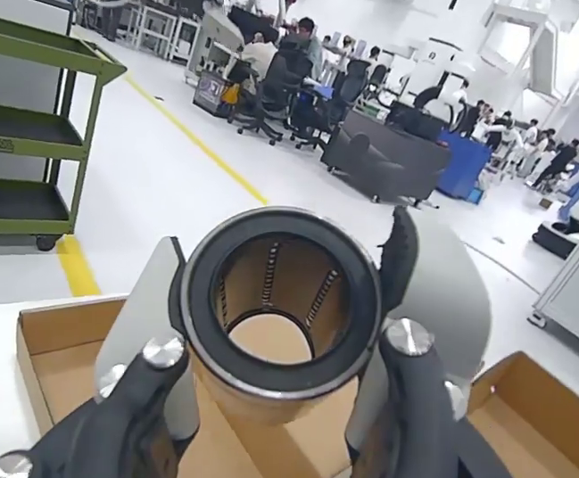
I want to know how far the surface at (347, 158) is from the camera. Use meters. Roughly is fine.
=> 3.7 metres
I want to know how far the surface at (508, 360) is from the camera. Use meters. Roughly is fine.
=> 0.4 metres
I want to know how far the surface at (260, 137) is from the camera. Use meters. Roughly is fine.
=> 4.2 metres
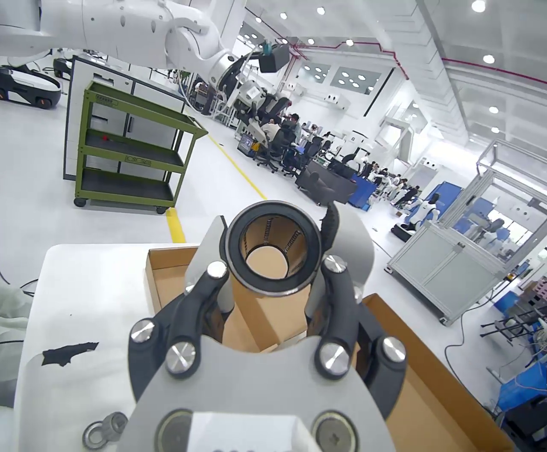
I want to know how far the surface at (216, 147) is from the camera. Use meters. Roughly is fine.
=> 3.8 metres
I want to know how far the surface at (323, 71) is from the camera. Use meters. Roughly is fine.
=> 6.5 metres
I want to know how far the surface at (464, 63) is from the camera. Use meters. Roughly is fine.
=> 4.2 metres
